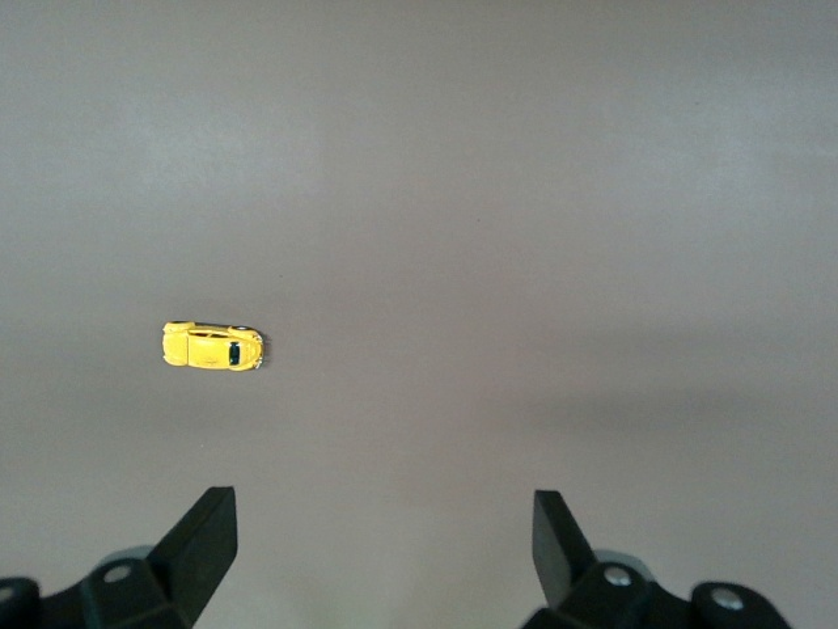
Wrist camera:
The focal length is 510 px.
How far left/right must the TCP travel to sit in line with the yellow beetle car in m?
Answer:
Maybe 0.212 meters left.
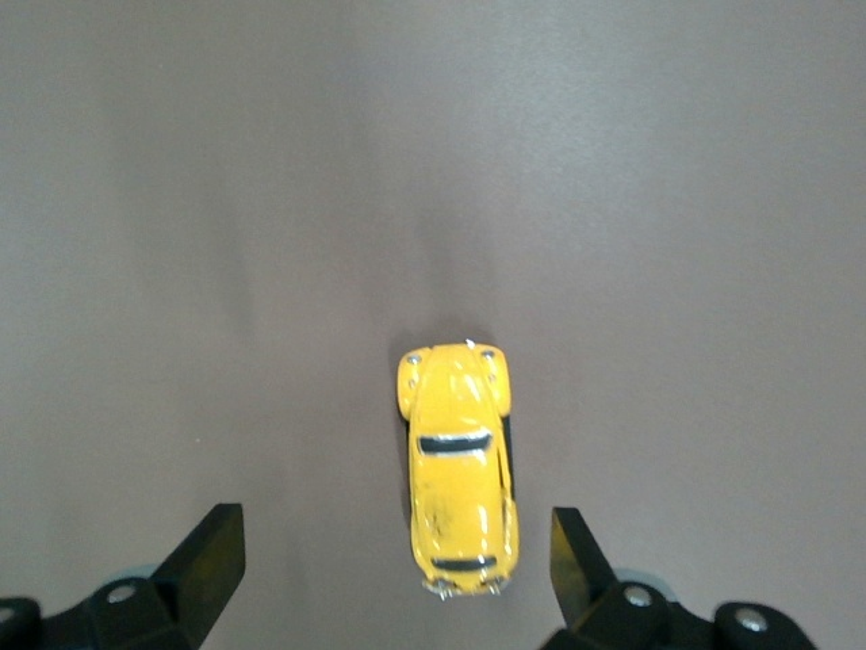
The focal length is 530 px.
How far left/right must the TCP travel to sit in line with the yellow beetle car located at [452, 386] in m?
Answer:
Maybe 0.017 meters right.
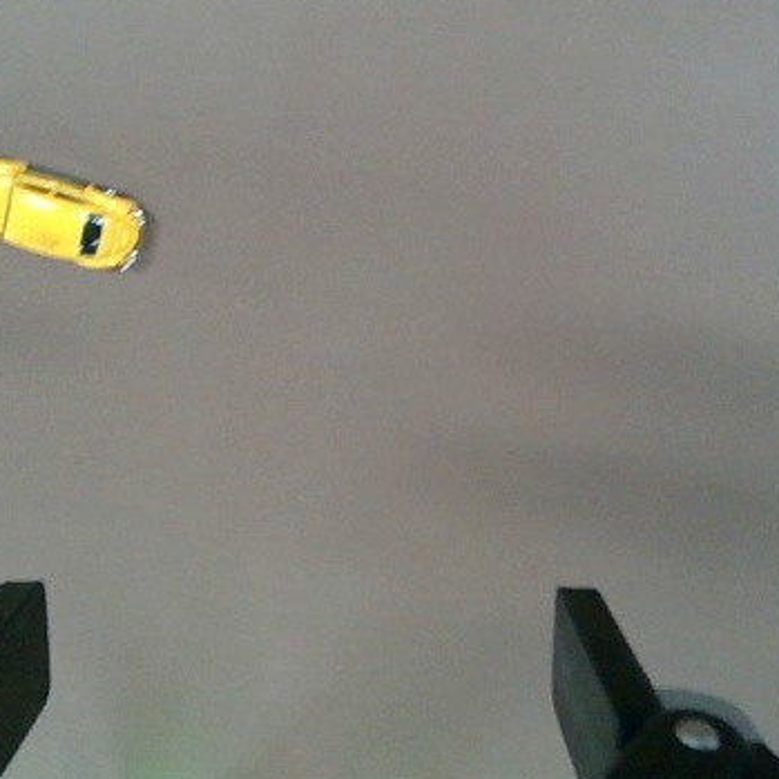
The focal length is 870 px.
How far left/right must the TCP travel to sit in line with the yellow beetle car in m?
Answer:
Maybe 0.168 meters left.
